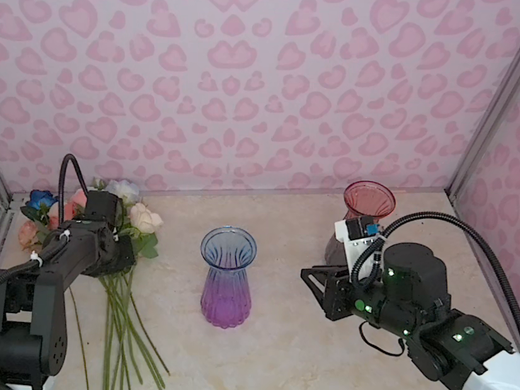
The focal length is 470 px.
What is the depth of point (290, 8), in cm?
91.7
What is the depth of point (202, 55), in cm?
98.2
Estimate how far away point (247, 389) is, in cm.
90.9
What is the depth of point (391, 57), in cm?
98.7
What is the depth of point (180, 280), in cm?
106.6
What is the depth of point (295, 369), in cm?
92.6
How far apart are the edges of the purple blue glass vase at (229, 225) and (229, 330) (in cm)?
23.9
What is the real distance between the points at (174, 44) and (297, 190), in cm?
50.7
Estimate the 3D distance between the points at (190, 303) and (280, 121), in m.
0.47
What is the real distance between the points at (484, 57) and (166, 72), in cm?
66.6
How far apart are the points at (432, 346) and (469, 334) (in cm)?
4.2
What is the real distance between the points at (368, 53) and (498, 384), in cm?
72.2
